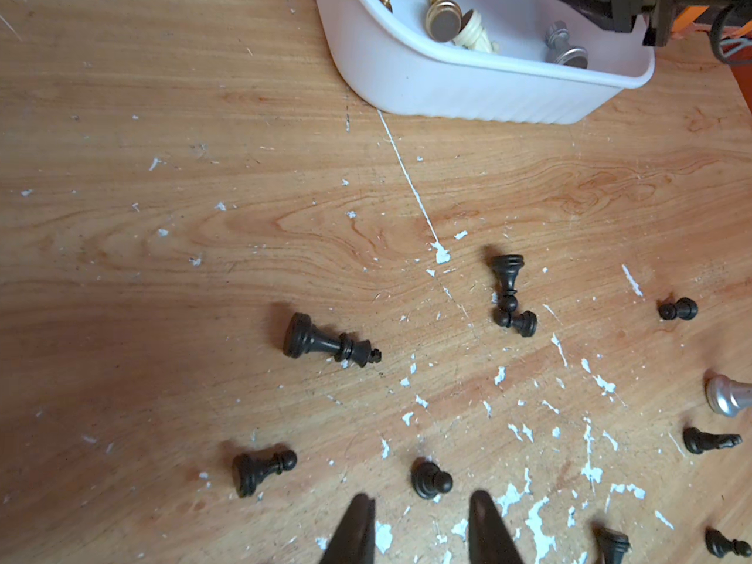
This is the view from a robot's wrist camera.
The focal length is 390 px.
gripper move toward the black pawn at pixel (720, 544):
Right: 20.5 cm / down: 18.1 cm / forward: 10.3 cm.
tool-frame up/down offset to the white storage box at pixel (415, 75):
Up: 8.7 cm.
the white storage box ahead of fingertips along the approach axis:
17.1 cm.
